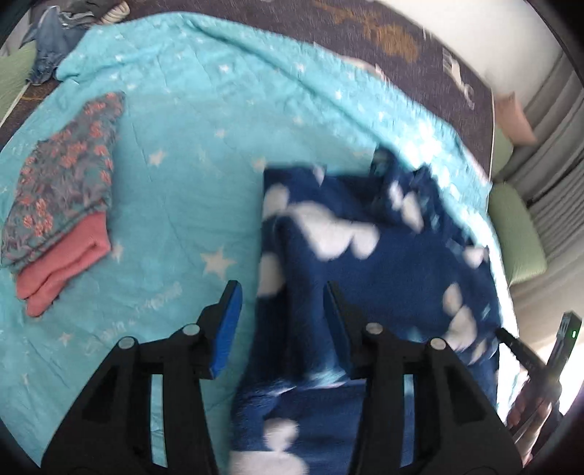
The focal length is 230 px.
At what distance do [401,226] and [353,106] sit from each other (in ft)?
1.241

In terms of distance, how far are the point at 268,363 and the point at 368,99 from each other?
57.8 centimetres

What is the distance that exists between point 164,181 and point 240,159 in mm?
83

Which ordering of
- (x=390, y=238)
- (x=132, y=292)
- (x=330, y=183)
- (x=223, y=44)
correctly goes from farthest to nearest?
(x=223, y=44)
(x=330, y=183)
(x=390, y=238)
(x=132, y=292)

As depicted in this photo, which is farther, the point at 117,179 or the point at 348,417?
the point at 117,179

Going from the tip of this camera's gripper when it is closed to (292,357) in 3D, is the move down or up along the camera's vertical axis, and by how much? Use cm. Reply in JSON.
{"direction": "down", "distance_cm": 3.4}

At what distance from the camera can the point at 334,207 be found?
185mm

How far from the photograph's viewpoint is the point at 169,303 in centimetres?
14.1

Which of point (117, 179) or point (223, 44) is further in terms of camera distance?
point (223, 44)

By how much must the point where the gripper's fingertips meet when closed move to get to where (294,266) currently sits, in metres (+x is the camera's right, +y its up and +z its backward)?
(0.007, 0.015, -0.003)

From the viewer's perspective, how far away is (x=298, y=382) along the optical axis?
4.12 inches

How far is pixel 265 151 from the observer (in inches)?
9.62

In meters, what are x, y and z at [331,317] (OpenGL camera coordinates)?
(0.022, -0.038, -0.095)

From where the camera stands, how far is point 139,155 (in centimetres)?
21.7

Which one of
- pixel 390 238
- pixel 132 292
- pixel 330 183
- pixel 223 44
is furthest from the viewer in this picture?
pixel 223 44

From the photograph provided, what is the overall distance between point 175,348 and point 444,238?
31.1cm

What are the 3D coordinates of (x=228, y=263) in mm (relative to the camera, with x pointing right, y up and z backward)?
(-41, -24, -166)

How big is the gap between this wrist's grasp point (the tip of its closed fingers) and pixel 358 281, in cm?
5.7

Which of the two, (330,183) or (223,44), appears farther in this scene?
(223,44)

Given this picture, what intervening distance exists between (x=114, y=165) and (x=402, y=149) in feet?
1.978

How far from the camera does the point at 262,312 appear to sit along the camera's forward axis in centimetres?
13.6

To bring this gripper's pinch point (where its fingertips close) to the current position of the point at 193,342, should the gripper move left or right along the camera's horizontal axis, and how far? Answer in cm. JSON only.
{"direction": "left", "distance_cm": 3.2}

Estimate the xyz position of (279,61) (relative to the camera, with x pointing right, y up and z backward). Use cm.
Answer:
(-0.9, 38.9, -40.7)

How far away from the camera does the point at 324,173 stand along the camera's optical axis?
0.691ft

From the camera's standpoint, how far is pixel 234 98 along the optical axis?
1.252 feet

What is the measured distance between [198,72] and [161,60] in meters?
0.116

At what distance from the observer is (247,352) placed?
0.135 meters
